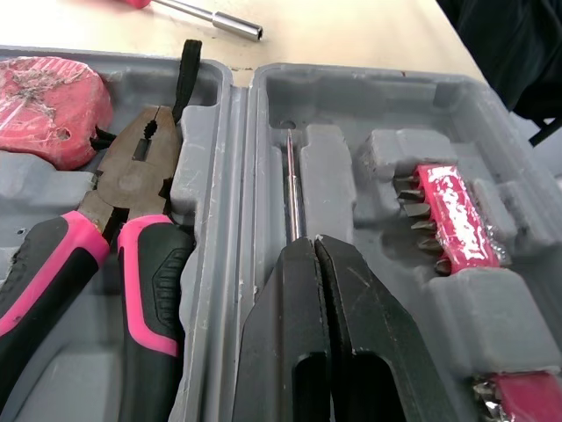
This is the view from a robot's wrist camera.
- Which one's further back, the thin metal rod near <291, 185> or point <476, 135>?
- point <476, 135>
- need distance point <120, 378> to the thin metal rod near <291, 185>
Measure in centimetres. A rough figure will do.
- 8 centimetres
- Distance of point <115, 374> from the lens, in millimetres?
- 87 millimetres
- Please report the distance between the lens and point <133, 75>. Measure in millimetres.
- 155 millimetres
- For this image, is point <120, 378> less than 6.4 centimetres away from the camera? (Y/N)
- N
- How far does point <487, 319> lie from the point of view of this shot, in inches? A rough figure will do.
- 4 inches
